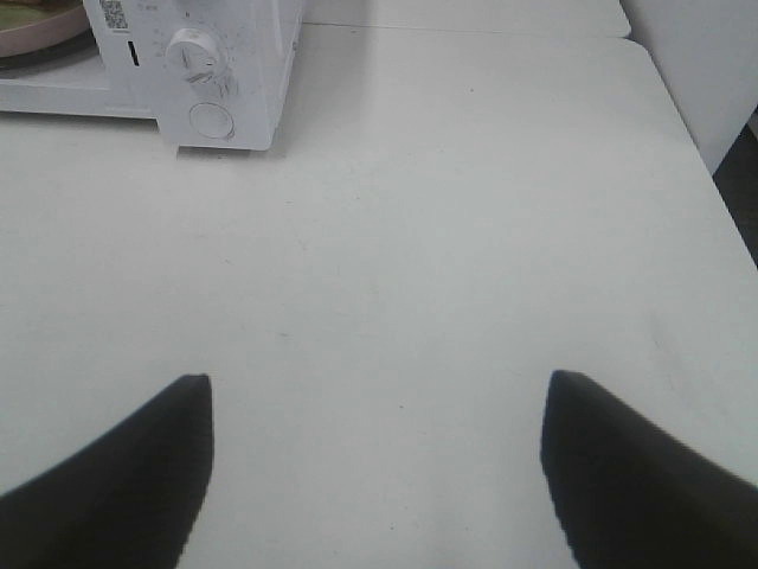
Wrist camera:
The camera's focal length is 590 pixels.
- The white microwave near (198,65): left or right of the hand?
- Going by the photo, left.
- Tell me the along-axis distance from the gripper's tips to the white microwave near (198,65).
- Approx. 36.0 cm.
